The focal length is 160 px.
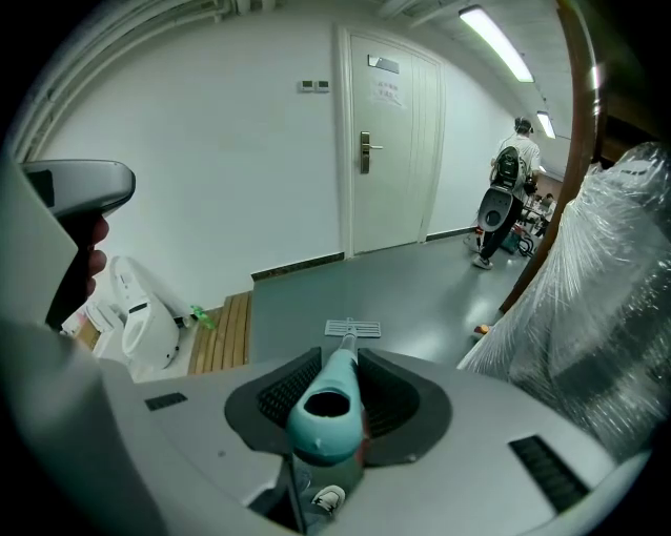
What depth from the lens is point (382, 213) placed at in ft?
5.56

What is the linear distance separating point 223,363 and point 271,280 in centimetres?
91.3

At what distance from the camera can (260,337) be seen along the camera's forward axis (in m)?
1.10

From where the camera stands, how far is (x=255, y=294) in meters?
1.47

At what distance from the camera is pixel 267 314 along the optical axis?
1.28m

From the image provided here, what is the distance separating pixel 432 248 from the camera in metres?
1.99

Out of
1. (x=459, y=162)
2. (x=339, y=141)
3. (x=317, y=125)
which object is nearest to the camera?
(x=317, y=125)

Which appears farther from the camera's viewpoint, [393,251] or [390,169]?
[393,251]

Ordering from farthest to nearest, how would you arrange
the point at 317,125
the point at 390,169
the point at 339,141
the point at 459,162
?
the point at 459,162, the point at 390,169, the point at 339,141, the point at 317,125

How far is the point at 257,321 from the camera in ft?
4.03

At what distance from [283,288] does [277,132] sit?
4.462 feet

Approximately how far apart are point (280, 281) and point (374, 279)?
977 mm

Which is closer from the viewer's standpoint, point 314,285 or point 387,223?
point 314,285

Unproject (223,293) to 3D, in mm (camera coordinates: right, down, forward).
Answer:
(-1267, 288, 1578)

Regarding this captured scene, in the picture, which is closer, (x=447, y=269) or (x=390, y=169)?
(x=390, y=169)

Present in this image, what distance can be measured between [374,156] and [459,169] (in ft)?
4.56

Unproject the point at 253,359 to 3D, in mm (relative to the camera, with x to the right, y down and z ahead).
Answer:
(-576, 646, 958)

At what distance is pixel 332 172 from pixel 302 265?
98.5 cm

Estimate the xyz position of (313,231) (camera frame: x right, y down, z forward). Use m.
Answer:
(-0.215, -0.362, 1.557)

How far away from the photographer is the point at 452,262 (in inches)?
68.72

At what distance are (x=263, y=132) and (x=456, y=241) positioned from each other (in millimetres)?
2838

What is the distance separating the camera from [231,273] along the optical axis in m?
1.49

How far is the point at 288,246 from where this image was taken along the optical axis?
1.55 meters
